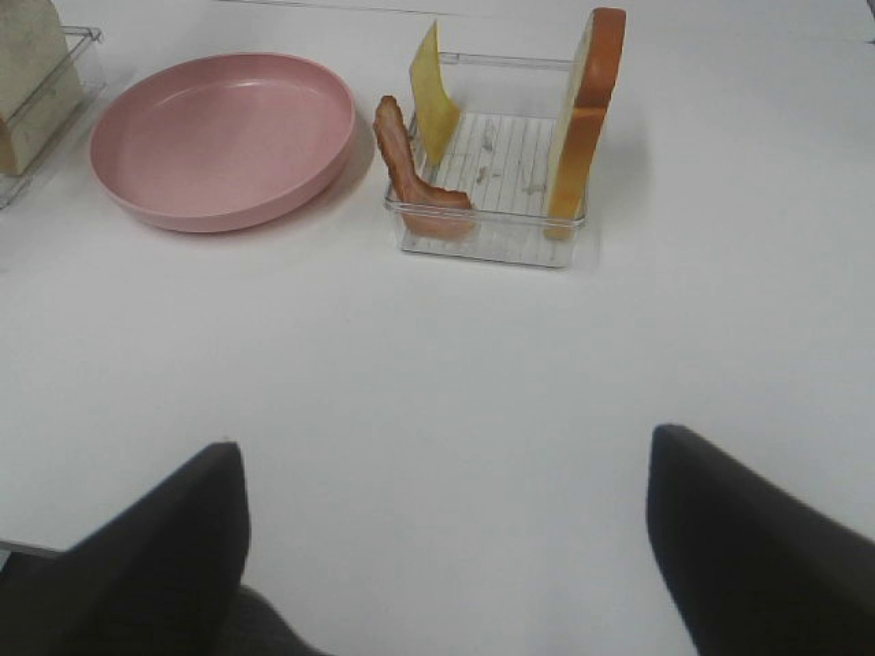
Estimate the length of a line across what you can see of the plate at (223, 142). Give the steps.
Physical size: about 19.8 cm
Edge pixels: (91, 165), (354, 121)
Size in pixels = sqrt((354 - 91)^2 + (165 - 121)^2) = 267 px
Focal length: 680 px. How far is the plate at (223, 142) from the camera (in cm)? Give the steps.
Distance from the camera = focal length * physical size / size in pixels = 680 * 19.8 / 267 = 50.4 cm
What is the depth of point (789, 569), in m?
0.08
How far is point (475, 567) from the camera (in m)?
0.34
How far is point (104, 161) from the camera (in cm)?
52.2
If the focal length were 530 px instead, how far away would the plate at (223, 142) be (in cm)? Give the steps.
Distance from the camera = focal length * physical size / size in pixels = 530 * 19.8 / 267 = 39.3 cm
